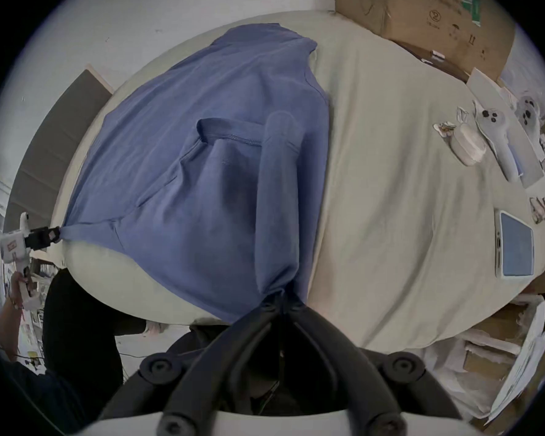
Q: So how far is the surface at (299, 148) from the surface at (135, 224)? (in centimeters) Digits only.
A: 19.7
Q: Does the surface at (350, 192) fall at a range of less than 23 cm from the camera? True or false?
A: True
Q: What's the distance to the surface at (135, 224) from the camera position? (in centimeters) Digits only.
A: 16.5
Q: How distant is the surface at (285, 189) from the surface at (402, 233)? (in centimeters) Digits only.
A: 9.1
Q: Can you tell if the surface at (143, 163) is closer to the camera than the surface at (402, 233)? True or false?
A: False
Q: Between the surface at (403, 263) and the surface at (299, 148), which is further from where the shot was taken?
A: surface at (299, 148)
